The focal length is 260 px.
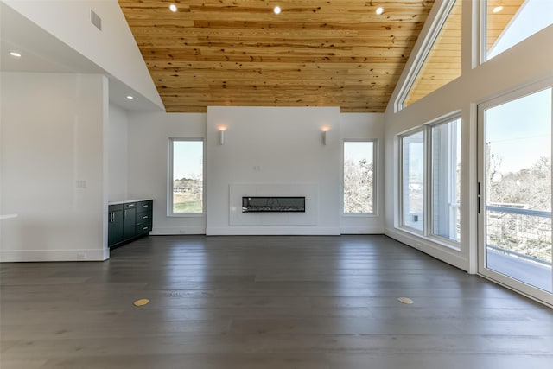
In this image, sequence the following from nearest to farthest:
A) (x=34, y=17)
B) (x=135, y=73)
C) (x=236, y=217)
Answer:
(x=34, y=17) < (x=135, y=73) < (x=236, y=217)

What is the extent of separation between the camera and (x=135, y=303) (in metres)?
2.67

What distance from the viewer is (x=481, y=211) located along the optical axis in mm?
3455

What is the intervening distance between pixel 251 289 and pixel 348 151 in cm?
451

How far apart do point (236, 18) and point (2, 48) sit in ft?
10.4

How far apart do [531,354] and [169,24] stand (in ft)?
19.6

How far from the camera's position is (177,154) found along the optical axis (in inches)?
253

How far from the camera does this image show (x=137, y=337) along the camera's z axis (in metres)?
2.10

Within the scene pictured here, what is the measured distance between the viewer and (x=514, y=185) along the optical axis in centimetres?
306

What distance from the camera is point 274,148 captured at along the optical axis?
20.3ft

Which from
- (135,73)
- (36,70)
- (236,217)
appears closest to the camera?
(36,70)

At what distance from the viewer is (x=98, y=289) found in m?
3.03

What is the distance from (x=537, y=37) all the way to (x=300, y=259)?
12.7 feet

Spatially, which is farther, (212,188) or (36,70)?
(212,188)

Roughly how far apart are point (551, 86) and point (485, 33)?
1358 millimetres

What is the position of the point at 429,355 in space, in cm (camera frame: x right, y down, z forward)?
(109, 123, 187)

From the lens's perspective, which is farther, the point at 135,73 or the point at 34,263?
the point at 135,73

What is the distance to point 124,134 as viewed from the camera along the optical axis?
6121 mm

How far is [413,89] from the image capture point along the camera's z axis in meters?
5.26

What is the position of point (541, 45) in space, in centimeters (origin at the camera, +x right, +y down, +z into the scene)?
(266, -140, 262)

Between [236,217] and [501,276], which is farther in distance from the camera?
[236,217]

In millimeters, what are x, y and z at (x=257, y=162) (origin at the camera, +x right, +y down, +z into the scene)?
(-461, -533, 6195)

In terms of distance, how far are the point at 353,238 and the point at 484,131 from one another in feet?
10.6
